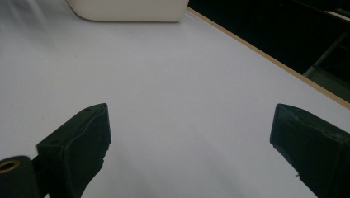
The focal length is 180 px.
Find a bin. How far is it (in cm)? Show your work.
Position in the image: (128, 10)
Endpoints: (73, 10), (185, 10)
Apparent span = 185 − 73 = 112 px
Actual span ≈ 23.0 cm
Distance = focal length × actual span / apparent span = 180 × 23.0 / 112 = 37.0 cm
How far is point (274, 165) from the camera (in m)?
0.190
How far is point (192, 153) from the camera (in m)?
0.175
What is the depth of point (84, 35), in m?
0.277
